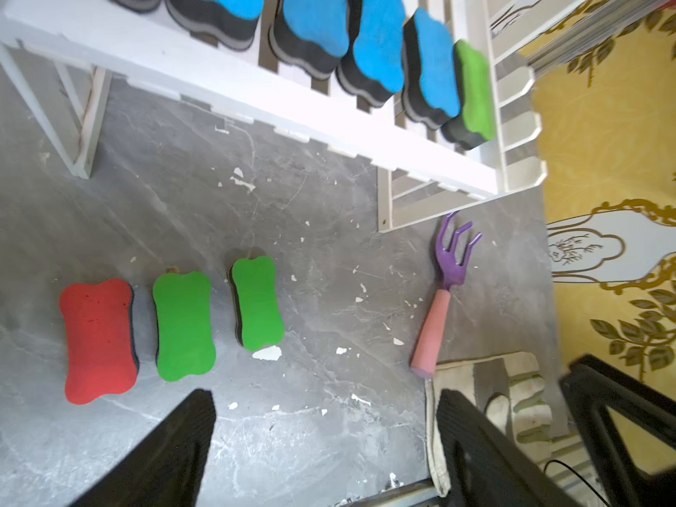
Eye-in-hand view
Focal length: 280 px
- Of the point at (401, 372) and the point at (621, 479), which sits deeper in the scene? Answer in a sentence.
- The more distant is the point at (401, 372).
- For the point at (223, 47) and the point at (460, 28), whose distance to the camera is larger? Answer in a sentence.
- The point at (460, 28) is deeper.
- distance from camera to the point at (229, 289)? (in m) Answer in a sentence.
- Its depth is about 0.242m.
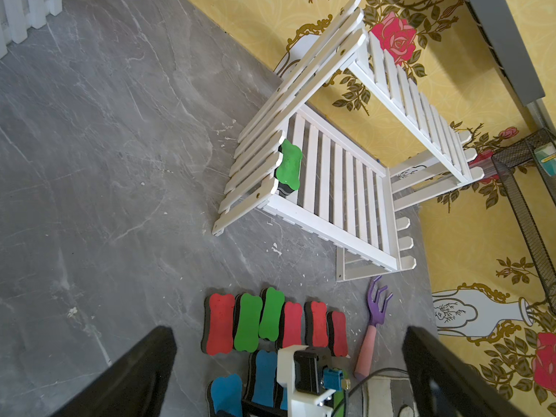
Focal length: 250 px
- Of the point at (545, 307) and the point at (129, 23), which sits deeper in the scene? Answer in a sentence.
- The more distant is the point at (545, 307).
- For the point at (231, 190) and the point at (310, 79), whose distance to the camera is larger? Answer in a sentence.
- The point at (231, 190) is deeper.
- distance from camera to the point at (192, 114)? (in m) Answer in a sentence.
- Its depth is about 0.447m.
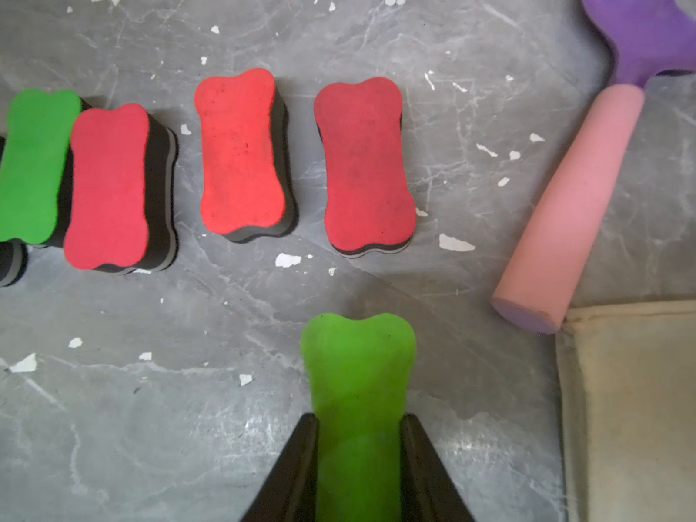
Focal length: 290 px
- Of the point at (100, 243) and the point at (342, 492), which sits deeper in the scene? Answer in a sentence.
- The more distant is the point at (100, 243).
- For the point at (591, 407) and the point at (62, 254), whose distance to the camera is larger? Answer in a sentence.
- The point at (62, 254) is deeper.
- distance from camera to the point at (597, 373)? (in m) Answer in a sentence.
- Its depth is about 0.118m.
